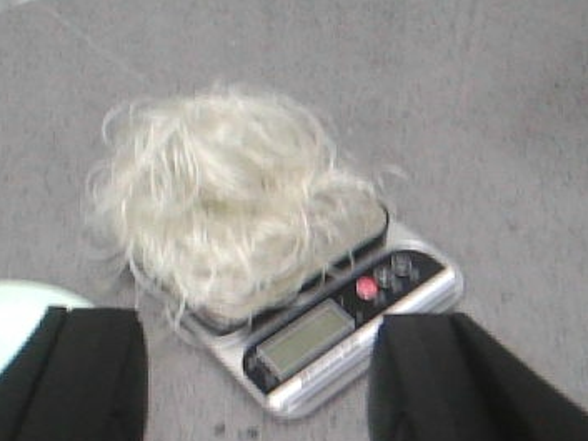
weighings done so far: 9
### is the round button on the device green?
no, it's red

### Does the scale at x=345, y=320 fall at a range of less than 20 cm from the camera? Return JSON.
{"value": false}

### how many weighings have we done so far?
We've done 9 weighings so far.

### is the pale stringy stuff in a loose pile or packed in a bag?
It's in a loose, tangled pile.

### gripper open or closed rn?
open

